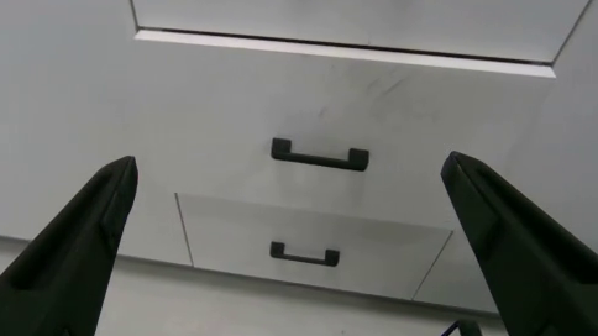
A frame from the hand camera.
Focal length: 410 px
**Question:** Which is the far one, point (225,109) or point (409,267)?
**Answer:** point (409,267)

**Question:** Which is the far one, point (193,300) or point (384,247)?
**Answer:** point (193,300)

**Question:** Which is the far one, point (63,145) or point (424,48)?
**Answer:** point (63,145)

**Question:** Report the depth value at point (447,33). I need it in inches.
**Answer:** 13.8

**Question:** Find the real distance, not the image one, between point (424,48) and point (384,247). I need it in inches.
**Answer:** 11.5

